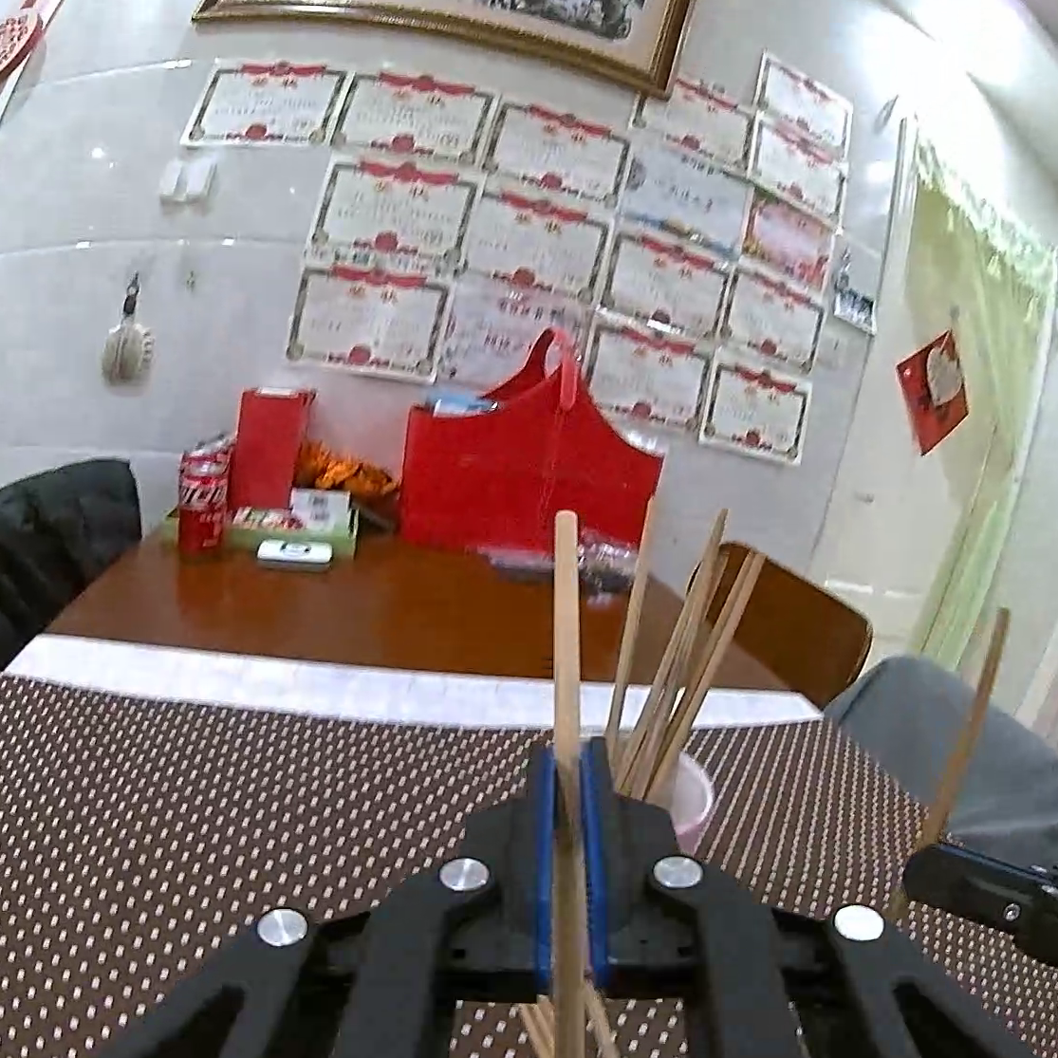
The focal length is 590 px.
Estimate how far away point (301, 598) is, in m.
0.612
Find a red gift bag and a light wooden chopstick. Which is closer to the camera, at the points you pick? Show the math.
Red gift bag: pixel (490, 480), depth ≈ 87.7 cm
Light wooden chopstick: pixel (991, 668), depth ≈ 15.6 cm
Depths: 15.6 < 87.7
Closer to the camera: light wooden chopstick
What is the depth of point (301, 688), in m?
0.447
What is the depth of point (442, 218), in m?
0.848
